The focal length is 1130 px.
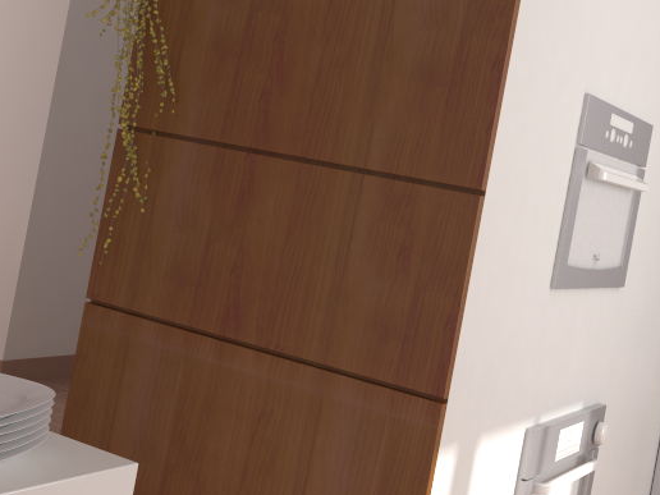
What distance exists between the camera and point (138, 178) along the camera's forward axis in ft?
8.33

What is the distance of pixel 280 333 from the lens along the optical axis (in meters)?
2.35

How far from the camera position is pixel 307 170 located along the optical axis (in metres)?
2.33

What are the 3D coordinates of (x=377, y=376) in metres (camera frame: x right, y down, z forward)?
(0.09, 0.25, 2.24)

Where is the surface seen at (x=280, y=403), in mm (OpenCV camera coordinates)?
(-99, 315, 2342)

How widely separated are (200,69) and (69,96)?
2749mm

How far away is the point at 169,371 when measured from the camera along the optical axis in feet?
8.14

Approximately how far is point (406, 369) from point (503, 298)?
0.93 feet

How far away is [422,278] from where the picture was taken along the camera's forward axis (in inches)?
86.3

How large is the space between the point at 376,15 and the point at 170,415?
37.6 inches

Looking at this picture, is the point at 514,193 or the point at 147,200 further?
the point at 147,200

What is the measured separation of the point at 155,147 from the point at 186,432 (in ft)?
2.04

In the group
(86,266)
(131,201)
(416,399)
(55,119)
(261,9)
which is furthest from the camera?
(86,266)

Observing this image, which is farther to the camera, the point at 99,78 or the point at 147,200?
the point at 99,78

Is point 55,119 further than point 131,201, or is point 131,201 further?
point 55,119

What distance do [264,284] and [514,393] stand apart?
0.61 meters

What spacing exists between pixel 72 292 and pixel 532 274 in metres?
3.30

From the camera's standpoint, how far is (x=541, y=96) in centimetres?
232

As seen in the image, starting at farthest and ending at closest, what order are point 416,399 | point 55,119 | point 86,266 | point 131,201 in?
point 86,266, point 55,119, point 131,201, point 416,399

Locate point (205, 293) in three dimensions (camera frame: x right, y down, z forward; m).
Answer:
(-0.27, 0.10, 2.44)

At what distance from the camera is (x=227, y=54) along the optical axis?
2.43 m

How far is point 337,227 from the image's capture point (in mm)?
2289

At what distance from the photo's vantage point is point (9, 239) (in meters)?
5.06
